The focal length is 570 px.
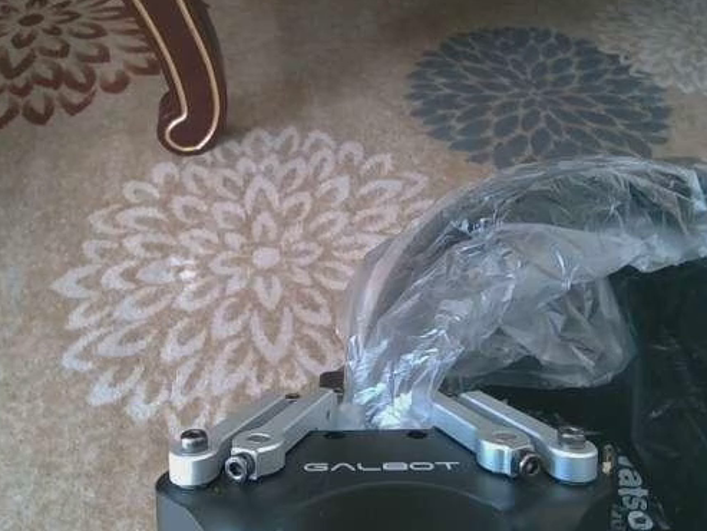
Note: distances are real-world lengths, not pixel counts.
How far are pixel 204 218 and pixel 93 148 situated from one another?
0.21 meters

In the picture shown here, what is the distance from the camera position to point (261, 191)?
70.1 cm

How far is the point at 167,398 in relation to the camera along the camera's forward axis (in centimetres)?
53.3

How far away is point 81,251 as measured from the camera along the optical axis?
636 mm

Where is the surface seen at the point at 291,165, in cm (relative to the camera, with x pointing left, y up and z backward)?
(8.0, 13.0, -73.2)

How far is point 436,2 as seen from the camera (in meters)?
1.00

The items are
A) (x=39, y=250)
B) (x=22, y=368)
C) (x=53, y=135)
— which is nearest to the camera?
(x=22, y=368)

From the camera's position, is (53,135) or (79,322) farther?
(53,135)

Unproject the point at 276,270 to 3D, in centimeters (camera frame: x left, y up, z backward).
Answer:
(8.6, -0.6, -62.8)

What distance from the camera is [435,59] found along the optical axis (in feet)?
2.91

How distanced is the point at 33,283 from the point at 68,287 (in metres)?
0.04

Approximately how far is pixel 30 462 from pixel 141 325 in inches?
6.21

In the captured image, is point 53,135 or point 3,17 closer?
point 53,135

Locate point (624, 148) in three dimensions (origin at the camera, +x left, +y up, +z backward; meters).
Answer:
(-0.364, 0.157, -0.766)

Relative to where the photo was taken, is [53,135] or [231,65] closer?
[53,135]

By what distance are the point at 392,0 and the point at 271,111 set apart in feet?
1.22

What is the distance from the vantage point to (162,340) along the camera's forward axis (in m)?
0.57

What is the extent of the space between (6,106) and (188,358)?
0.52m

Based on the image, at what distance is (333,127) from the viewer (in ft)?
2.56

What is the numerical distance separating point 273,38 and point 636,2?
65.1 cm

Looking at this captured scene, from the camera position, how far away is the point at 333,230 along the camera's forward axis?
666 millimetres

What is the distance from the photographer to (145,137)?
758 millimetres

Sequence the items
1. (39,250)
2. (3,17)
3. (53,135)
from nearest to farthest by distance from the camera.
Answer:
(39,250) → (53,135) → (3,17)
